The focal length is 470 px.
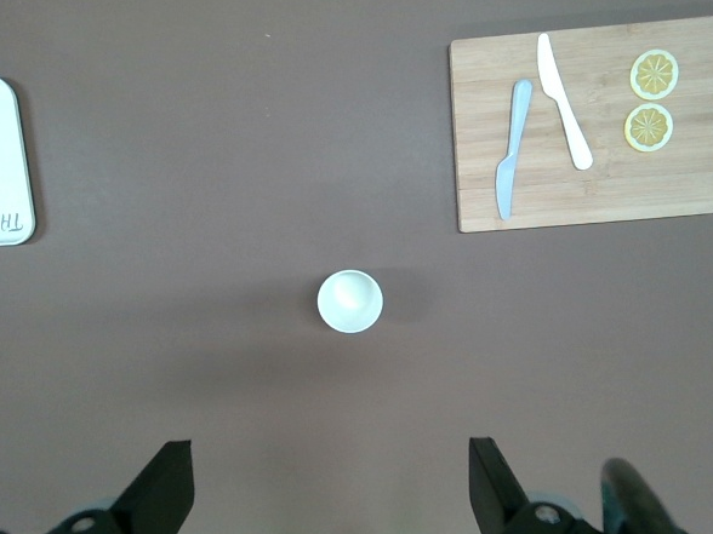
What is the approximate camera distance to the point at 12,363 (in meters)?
0.666

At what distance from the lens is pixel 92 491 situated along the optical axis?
2.243 feet

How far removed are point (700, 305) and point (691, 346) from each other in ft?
0.188

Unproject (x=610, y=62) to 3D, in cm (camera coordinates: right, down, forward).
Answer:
(31.4, -25.4, 57.7)

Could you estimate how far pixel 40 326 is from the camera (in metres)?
0.657

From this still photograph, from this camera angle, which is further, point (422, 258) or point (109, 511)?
point (422, 258)

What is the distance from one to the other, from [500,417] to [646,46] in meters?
0.512

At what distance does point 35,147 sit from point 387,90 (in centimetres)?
47.2

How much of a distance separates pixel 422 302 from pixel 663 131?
37.2cm

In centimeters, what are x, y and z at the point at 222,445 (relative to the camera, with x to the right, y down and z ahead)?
(-19.2, 25.5, 66.7)

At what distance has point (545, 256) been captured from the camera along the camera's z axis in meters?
0.617

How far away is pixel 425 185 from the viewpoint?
0.613m

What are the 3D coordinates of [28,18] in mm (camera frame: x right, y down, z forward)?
(-421, -319, 608)

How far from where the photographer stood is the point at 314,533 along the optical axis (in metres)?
0.677

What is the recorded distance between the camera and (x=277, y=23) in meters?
0.597

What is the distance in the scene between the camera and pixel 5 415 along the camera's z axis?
0.675m

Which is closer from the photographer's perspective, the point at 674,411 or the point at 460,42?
the point at 460,42

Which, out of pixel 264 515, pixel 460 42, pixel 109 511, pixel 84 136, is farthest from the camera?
pixel 264 515

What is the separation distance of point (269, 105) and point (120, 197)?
236mm

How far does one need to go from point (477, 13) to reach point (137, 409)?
702 millimetres

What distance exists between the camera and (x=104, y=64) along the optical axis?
0.611 m

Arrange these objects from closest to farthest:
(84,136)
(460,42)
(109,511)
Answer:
1. (109,511)
2. (460,42)
3. (84,136)
